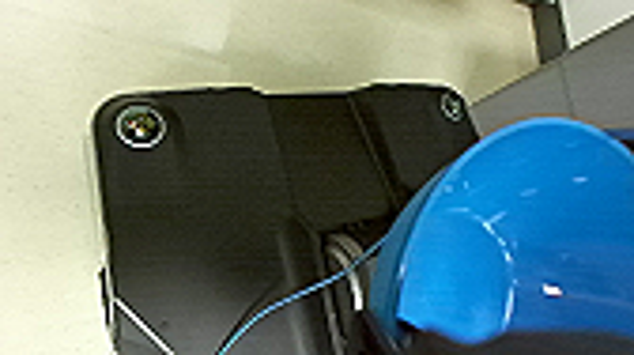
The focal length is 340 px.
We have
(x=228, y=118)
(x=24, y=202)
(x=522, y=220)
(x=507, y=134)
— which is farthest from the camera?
(x=24, y=202)

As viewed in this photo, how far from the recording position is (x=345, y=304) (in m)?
0.389

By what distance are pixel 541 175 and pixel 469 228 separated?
0.043m

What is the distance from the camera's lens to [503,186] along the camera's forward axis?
0.173 metres

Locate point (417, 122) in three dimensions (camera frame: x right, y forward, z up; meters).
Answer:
(0.180, 0.615, 0.099)

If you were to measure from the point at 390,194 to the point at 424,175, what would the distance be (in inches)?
2.70

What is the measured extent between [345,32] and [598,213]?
2.987 ft

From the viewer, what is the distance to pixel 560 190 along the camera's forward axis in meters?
0.174

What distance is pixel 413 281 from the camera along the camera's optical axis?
6.89 inches

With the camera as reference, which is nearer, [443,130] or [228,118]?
[228,118]

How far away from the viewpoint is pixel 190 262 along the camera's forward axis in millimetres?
407

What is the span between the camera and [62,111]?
2.141 ft

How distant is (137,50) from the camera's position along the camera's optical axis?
0.731 metres

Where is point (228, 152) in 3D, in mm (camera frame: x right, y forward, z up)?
(-119, 460, 33)

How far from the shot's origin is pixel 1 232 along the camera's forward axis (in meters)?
0.580

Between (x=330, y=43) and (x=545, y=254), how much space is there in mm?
865

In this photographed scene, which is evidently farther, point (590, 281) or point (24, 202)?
point (24, 202)

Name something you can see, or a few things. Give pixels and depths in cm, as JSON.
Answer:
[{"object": "blue bowl", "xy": [530, 236], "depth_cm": 18.8}]
